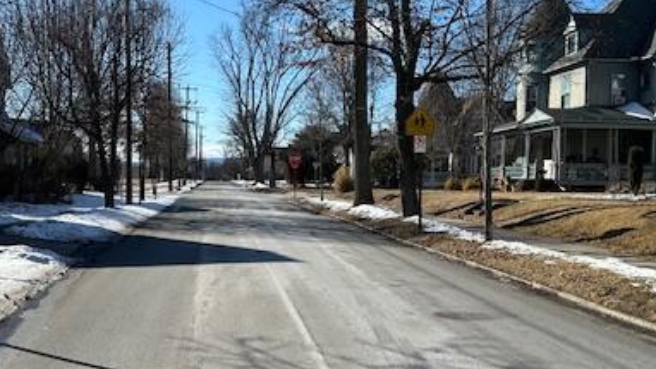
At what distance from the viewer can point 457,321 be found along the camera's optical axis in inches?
432

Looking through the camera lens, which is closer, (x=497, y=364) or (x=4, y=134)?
(x=497, y=364)

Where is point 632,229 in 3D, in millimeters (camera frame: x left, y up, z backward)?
(-6646, -976, -20947)

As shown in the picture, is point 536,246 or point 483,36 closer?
point 536,246

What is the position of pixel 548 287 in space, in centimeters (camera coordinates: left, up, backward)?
(-334, -156, -1450)

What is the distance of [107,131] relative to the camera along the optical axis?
42.0 m

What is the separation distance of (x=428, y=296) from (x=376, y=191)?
42.4 metres

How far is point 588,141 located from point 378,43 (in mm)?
18426

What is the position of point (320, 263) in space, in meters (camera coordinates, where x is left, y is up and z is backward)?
(0.14, -1.45, -17.57)

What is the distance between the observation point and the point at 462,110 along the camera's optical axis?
71.3m

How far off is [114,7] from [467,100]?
39140 millimetres

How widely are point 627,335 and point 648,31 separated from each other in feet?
138

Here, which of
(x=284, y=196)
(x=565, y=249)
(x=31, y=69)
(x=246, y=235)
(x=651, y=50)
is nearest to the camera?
(x=565, y=249)

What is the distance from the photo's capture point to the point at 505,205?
30.8 m

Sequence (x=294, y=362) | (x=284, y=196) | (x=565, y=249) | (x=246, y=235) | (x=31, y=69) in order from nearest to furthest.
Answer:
1. (x=294, y=362)
2. (x=565, y=249)
3. (x=246, y=235)
4. (x=31, y=69)
5. (x=284, y=196)

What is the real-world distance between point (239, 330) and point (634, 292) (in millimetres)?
5697

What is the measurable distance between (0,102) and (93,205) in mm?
6430

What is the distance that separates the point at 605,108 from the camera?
48.1m

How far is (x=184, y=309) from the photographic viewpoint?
11626 millimetres

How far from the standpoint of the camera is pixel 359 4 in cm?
2883

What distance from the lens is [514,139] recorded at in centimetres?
5626

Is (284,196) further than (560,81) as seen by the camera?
Yes

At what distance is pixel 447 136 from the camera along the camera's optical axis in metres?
74.5
